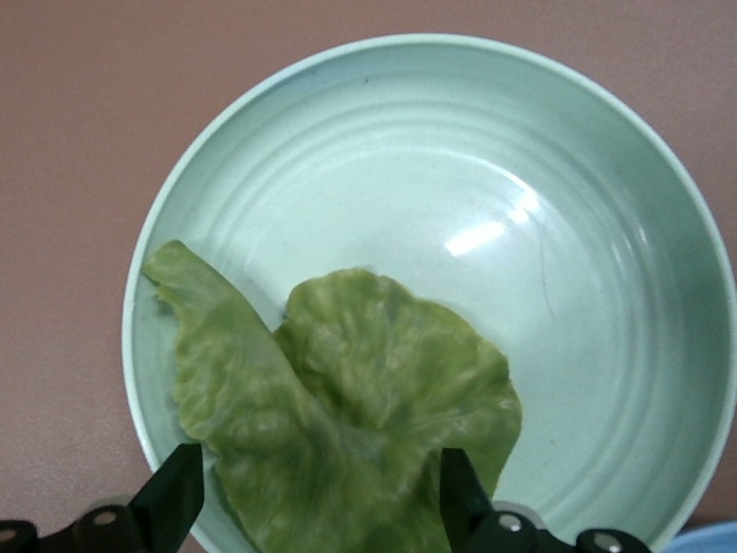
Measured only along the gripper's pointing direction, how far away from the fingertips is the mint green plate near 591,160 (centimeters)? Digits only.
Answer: 2.7
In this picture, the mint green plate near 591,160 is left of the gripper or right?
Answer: right
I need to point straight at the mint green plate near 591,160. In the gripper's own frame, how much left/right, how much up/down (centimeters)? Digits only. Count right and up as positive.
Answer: [10.3, 11.3]
